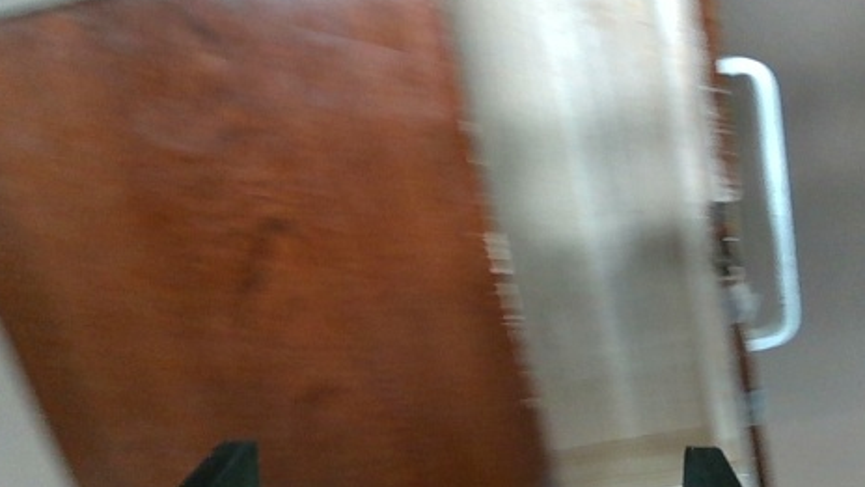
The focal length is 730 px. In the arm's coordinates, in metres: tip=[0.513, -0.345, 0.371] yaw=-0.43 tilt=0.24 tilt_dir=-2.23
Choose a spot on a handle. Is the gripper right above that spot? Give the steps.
Handle: at (739, 68)
Spot straight below the gripper: (524, 152)
Offset right in the picture ≈ 0.122 m
Offset up in the picture ≈ 0.044 m
Picture right, in the arm's axes = (cos(yaw), sin(yaw)) = (cos(-0.43), sin(-0.43)) = (0.909, -0.417)
Picture up, in the arm's axes = (-sin(yaw), cos(yaw)) = (0.417, 0.909)
Move = offset right × picture right + offset up × picture up = 0.122 × (0.909, -0.417) + 0.044 × (0.417, 0.909) = (0.129, -0.011) m
Target = tip + move = (0.513, -0.345) + (0.129, -0.011) = (0.642, -0.356) m
Distance to move = √(0.129² + (-0.011)²) = 0.129 m
Lined up (within 0.02 m)? 0.129 ≥ 0.02, so no
